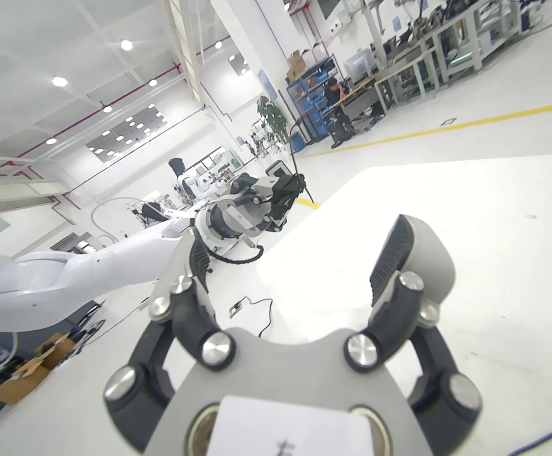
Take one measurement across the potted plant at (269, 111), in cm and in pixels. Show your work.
Actual size ≈ 116.3 cm
Opposite edges: (259, 99), (287, 134)
Apparent size = √((287 - 259)² + (134 - 99)²) = 45 px
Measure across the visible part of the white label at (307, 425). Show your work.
Actual size ≈ 3.5 cm
Opposite edges: (214, 425), (369, 425)
Apparent size = 369 - 214 = 155 px
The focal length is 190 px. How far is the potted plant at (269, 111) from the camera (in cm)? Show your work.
Depth = focal length × actual size / apparent size = 190 × 116.3 / 45 = 491.0 cm
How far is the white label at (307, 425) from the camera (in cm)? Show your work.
Depth = focal length × actual size / apparent size = 190 × 3.5 / 155 = 4.3 cm
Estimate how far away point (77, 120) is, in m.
5.027
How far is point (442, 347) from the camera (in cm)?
6.8
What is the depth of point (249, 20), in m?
3.684
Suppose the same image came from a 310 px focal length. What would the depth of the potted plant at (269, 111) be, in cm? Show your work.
Depth = focal length × actual size / apparent size = 310 × 116.3 / 45 = 801.2 cm
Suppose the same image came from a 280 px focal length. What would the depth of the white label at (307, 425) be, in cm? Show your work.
Depth = focal length × actual size / apparent size = 280 × 3.5 / 155 = 6.3 cm
